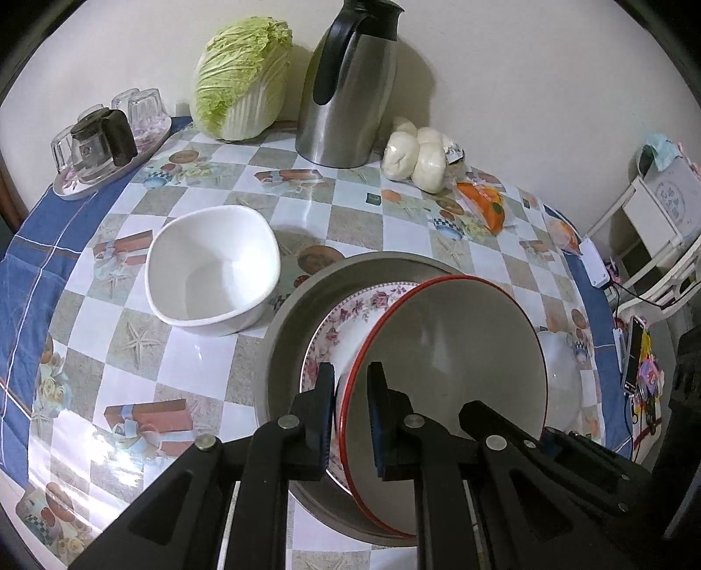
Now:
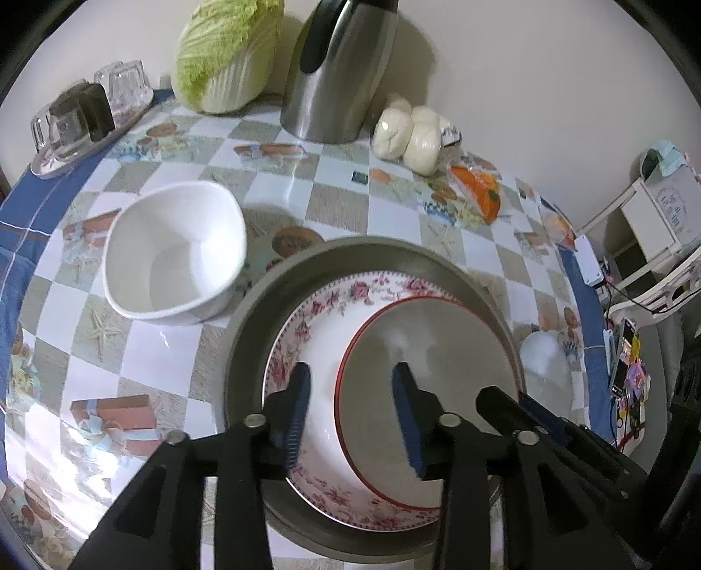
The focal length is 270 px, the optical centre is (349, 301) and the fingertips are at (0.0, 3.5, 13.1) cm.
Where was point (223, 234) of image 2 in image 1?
[256, 253]
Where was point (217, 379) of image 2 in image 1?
[256, 382]
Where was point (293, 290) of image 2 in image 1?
[322, 300]
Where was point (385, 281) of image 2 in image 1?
[402, 290]
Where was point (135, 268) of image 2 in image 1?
[172, 283]
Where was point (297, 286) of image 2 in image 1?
[325, 297]
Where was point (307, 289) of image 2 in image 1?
[335, 299]
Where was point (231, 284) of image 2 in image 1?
[266, 297]
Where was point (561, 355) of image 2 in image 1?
[570, 355]
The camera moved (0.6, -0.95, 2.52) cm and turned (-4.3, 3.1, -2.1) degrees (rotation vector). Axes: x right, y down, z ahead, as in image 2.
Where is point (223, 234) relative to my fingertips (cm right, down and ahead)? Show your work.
Match in image 1: (256, 253)
Lens distortion: too large to triangulate
Depth by eye ≈ 20.3 cm
Right of the camera ≈ -10.5 cm
Down from the camera ≈ -5.6 cm
From the fingertips = (right, down, depth) − fingertips = (-10.5, -5.6, 20.3) − (0.0, 3.5, 13.1) = (-10.5, -9.1, 7.2) cm
Between the fingers? no
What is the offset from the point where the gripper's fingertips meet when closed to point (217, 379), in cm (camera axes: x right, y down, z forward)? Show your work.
Match in image 1: (256, 382)
Lens distortion: too large to triangulate
Depth by eye ≈ 13.0 cm
Right of the camera ≈ -7.2 cm
Down from the camera ≈ 4.2 cm
From the fingertips = (right, down, depth) − fingertips = (-7.2, 4.2, 13.0) − (0.0, 3.5, 13.1) = (-7.2, 0.7, -0.1) cm
Between the fingers? no
